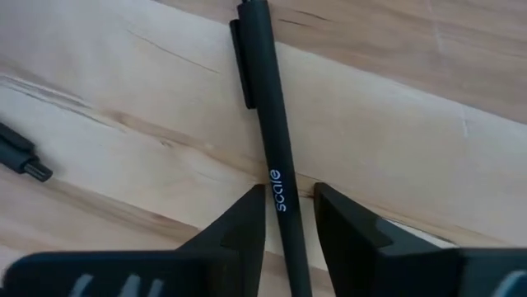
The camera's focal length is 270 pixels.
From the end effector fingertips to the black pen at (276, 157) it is 0.020 m.
